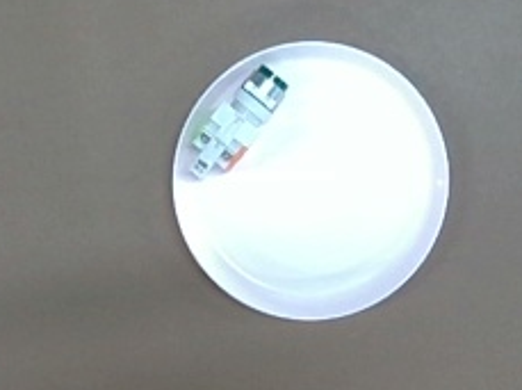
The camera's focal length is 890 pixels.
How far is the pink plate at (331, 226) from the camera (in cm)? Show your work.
True size: about 18.5 cm
Opposite edges: (311, 42), (311, 320)
Size in the image = 320 - 42 = 278 px
Depth = focal length * true size / size in the image = 890 * 18.5 / 278 = 59.2 cm
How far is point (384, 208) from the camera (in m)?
0.599
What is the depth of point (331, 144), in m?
0.595
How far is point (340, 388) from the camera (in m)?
0.630
